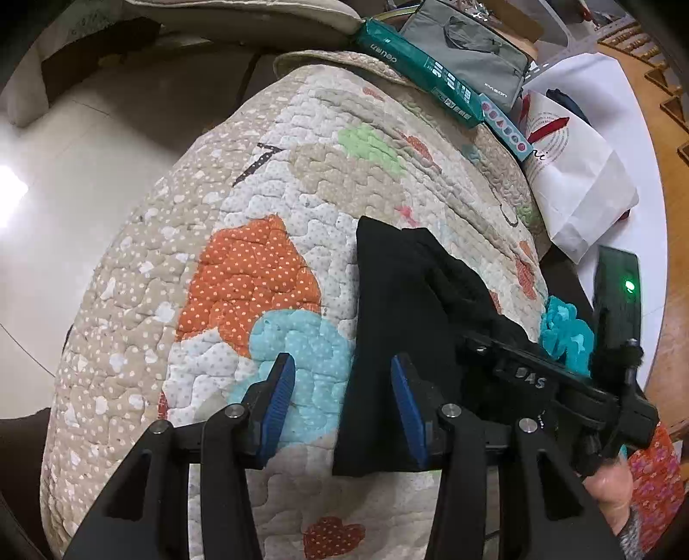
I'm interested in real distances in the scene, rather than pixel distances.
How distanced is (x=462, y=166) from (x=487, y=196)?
81mm

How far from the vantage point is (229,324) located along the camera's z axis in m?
0.14

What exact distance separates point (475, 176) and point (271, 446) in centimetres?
56.3

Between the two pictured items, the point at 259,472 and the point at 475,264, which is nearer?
the point at 259,472

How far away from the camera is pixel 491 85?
0.48 metres

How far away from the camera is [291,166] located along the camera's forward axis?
0.20 meters

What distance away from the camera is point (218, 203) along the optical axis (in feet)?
0.55

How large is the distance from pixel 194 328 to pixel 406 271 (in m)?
0.14

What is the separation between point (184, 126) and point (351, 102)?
54.2 centimetres

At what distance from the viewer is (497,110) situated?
1.592 feet

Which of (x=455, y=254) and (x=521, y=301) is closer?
(x=455, y=254)

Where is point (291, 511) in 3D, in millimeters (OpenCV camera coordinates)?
(-29, 125, 109)

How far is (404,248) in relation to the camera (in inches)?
7.60

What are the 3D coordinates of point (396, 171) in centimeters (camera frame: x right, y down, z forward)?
(6.3, -14.2, 29.0)

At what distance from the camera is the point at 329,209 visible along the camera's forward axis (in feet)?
0.68

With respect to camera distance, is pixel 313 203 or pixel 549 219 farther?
pixel 549 219

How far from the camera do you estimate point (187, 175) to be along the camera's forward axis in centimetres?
18.0
